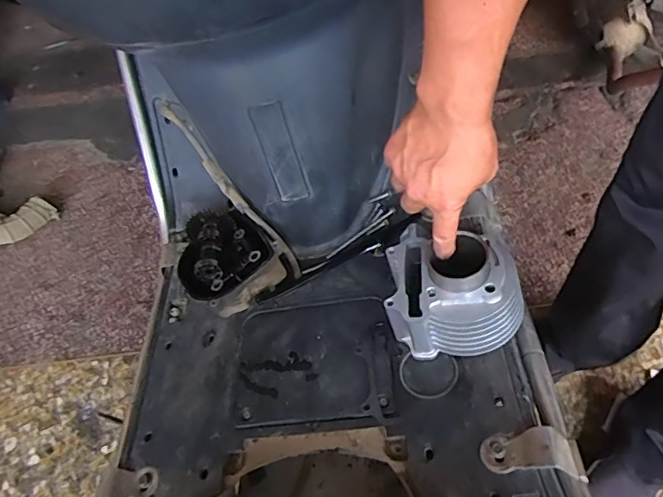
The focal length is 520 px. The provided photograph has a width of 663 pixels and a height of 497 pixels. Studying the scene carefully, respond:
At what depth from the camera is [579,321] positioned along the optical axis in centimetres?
64.8

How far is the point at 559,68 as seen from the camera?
1.13 metres

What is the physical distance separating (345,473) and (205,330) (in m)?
0.24

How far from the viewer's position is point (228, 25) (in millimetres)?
432

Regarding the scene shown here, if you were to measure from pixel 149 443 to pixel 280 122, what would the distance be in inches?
14.23

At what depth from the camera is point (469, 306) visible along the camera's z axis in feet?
1.58

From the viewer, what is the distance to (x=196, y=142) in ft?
2.05

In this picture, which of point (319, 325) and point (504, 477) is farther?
point (319, 325)

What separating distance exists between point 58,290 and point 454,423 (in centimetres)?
75.9

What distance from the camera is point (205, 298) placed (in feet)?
1.87

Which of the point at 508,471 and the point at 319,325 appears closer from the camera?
the point at 508,471

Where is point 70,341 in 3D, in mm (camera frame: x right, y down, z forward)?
(-444, 158, 880)

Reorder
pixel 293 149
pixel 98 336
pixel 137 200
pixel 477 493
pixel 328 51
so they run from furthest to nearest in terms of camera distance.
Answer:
pixel 137 200 > pixel 98 336 > pixel 293 149 > pixel 328 51 > pixel 477 493

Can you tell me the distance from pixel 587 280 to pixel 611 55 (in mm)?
710

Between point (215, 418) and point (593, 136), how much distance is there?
927mm

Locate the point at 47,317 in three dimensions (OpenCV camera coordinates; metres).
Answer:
(-0.497, 0.122, 0.905)

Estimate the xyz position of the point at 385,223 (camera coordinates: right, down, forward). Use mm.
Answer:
(66, -31, 634)

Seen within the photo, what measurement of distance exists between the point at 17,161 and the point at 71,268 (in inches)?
12.77

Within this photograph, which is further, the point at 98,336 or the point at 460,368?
the point at 98,336

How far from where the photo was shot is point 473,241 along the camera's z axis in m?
0.49

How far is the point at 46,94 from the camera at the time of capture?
118.8 cm

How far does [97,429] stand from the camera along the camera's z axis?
2.626ft

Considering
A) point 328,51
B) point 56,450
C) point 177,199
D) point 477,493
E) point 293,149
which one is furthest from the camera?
point 56,450
